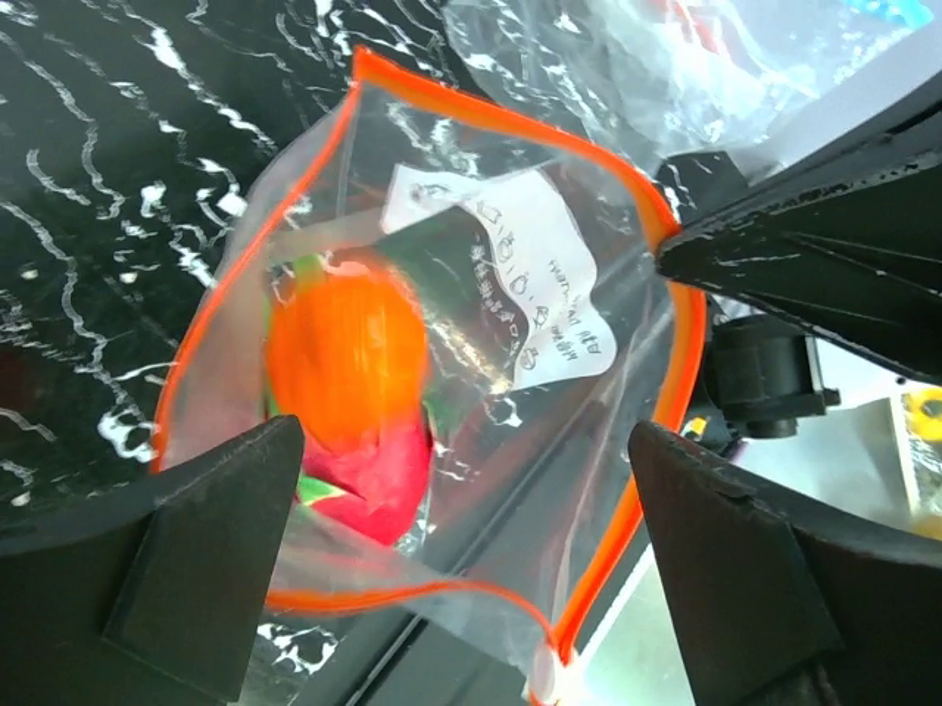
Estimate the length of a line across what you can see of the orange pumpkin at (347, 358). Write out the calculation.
Real size ~ 8.9 cm
Edge pixels: (331, 276), (364, 446)
Size in the image = sqrt((364 - 331)**2 + (446 - 276)**2) = 173 px
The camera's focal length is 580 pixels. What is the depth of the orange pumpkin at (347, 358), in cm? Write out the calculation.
Distance = focal length * real size / size in the image = 580 * 8.9 / 173 = 29.8 cm
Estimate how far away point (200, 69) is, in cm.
38.0
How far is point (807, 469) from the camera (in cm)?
59.1
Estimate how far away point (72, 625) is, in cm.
6.5
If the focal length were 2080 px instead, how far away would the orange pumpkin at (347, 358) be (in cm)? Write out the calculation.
Distance = focal length * real size / size in the image = 2080 * 8.9 / 173 = 107.0 cm
